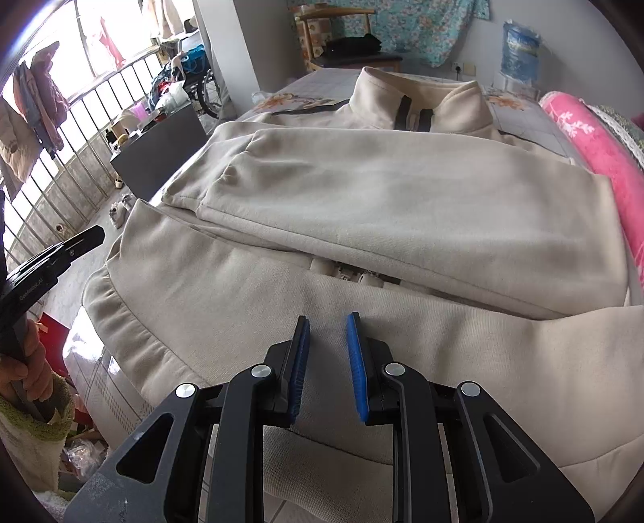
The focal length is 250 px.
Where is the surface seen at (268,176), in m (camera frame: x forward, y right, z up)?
(0.200, -0.052, 0.076)

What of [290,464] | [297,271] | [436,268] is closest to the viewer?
[290,464]

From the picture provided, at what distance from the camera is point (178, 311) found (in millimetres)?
141

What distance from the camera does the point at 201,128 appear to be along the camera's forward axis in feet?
3.565

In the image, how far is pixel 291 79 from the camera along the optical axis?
1.351m

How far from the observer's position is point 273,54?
3.789 ft

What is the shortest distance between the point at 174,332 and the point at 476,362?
17.5cm

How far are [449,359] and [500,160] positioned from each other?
6.85 inches

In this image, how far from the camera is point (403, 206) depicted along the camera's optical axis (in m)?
0.159

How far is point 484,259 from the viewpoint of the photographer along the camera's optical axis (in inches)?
4.50

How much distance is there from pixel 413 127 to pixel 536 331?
0.798 ft

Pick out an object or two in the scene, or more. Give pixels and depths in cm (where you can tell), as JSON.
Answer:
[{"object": "cream fleece zip-collared jacket", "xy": [403, 193], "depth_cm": 16.9}, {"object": "pink plush blanket", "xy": [603, 153]}]

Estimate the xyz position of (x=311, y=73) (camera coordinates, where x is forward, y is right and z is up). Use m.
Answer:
(0.488, -0.045, 0.481)

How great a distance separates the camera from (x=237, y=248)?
165 mm

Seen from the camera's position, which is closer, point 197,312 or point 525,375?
point 525,375

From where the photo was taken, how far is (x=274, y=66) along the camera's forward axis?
47.68 inches

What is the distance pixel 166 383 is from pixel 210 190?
15.9cm

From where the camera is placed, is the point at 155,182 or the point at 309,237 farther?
the point at 155,182
